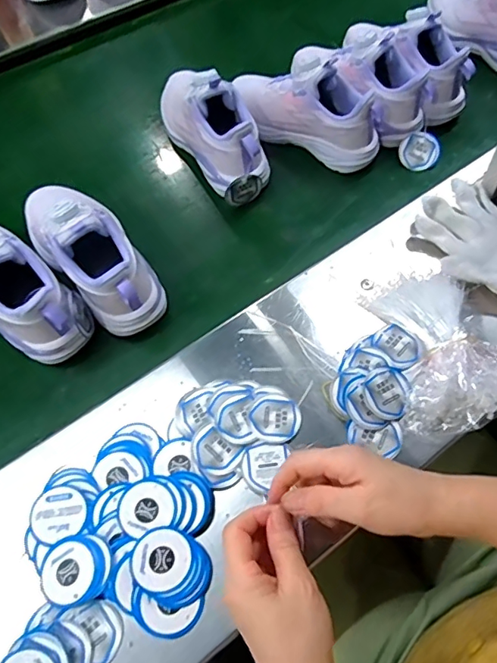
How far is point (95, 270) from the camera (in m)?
0.485
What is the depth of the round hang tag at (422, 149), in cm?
65.9
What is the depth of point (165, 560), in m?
0.391
